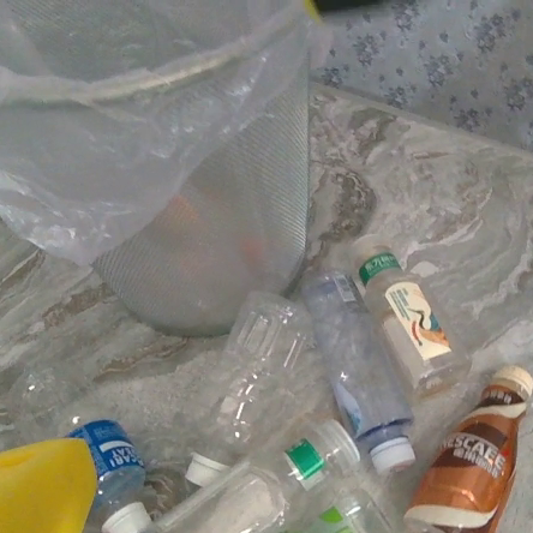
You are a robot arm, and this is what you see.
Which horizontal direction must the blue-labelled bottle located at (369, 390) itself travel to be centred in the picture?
Left.
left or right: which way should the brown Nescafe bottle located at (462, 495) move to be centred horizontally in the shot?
Left.
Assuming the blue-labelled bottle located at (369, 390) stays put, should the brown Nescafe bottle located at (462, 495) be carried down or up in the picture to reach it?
Up.
